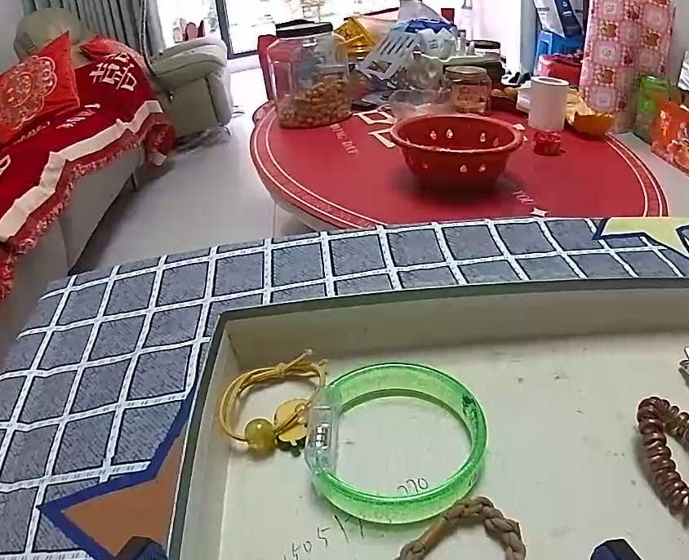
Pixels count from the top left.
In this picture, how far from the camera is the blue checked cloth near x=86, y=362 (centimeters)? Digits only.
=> 28.2
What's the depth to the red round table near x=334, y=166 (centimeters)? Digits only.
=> 79.3
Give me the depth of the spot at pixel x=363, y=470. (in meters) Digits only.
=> 0.192
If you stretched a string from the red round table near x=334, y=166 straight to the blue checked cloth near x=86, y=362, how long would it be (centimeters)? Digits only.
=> 57.7
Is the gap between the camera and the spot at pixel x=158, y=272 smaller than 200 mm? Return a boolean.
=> False
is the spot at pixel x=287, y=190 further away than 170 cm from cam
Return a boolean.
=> False
